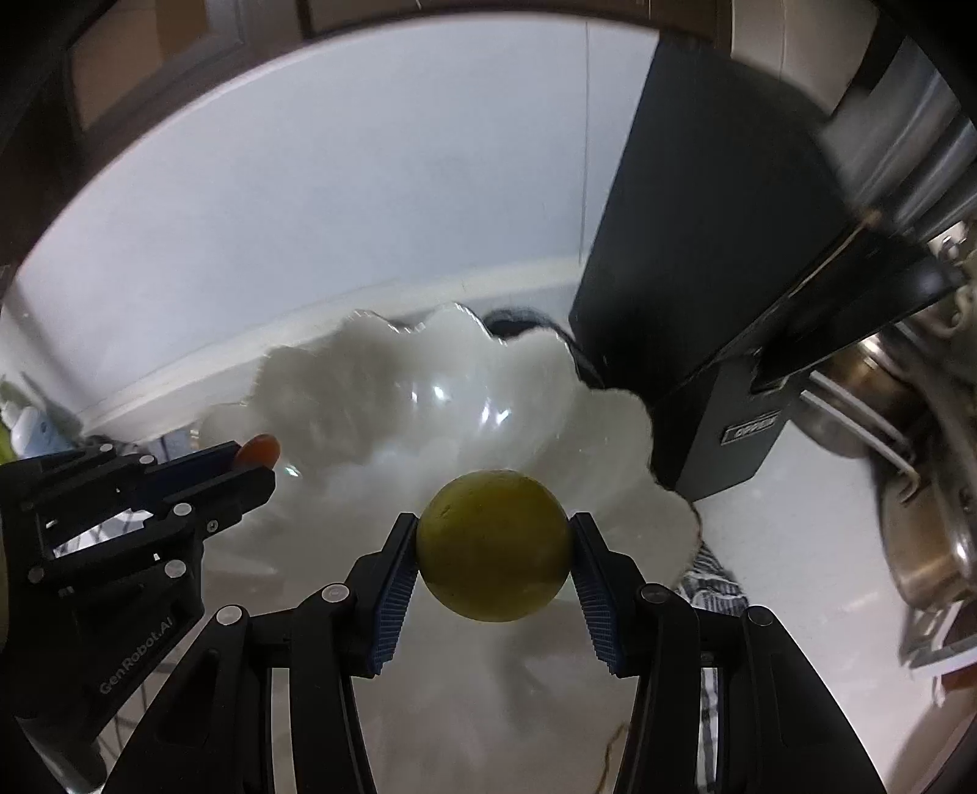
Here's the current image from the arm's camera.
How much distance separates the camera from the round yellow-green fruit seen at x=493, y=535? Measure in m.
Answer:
The round yellow-green fruit seen at x=493, y=535 sits about 0.09 meters away.
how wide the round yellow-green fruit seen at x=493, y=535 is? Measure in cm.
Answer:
Around 4 centimeters across.
